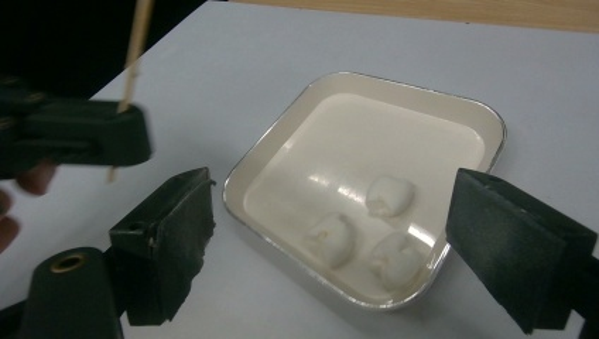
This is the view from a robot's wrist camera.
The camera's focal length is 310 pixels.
How far away from the viewer does the point at (403,321) sit? Round it. Don't use digits. Sixteen centimetres
Out of the point at (475,154) and the point at (182,67), which one is the farther away? The point at (182,67)
What is the depth value of the point at (44,130)? Round it. Don't use digits. Twelve centimetres
Is it the case that the point at (305,16) lies farther from the camera than the point at (510,143)? True or false? True
What's the camera depth reading for the point at (509,294)? Round it. Don't use digits. Seven centimetres
How far would I have to move to get from the point at (44,130) to the point at (509,294) in a straight line? Round it. Don't use digits. Sixteen centimetres
